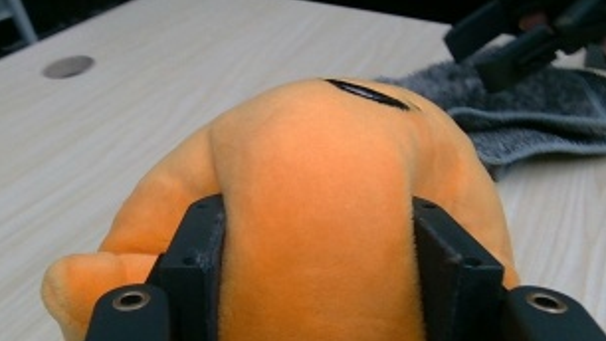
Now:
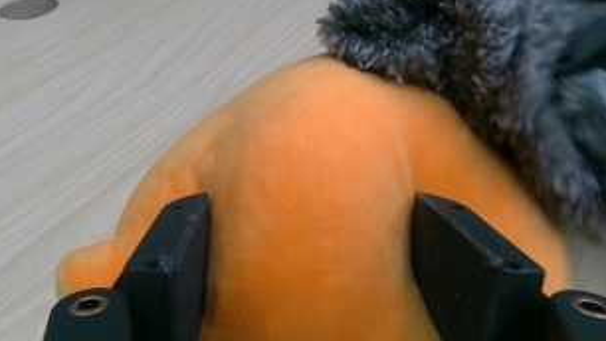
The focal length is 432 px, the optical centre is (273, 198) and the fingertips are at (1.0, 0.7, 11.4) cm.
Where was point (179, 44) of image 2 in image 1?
[202, 94]
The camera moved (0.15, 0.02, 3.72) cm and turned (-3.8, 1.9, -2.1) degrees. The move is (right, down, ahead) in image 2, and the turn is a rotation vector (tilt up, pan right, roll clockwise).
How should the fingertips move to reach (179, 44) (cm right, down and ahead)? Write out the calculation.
Match in image 1: (202, 94)
Lens distortion: small
Corrected for the turn = (202, 94) rotated by (3.8, -1.9, 2.1) degrees = (190, 60)
Disparity in y = 60 - 44 = 16 px
Pixels from centre = 60 - 198 = -138 px
Depth = (focal length · move down - pixels from centre · move ahead) / disparity = (432 · 0.02 - (-138) · 3.72) / 16 = (8.64 - (-513.36)) / 16 = 522 / 16 = 32.6 cm
Right of the camera = (x - centre x) · depth / focal length = (179 - 273) · 32.6 / 432 = -7.1 cm
Down from the camera = (y - centre y) · depth / focal length = (44 - 198) · 32.6 / 432 = -11.6 cm
Offset = (right, down, depth) - fingertips = (-7.1, -11.6, 32.6) - (1.0, 0.7, 11.4) = (-8.1, -12.3, 21.2) cm
Would closing now pinch that exact spot? no
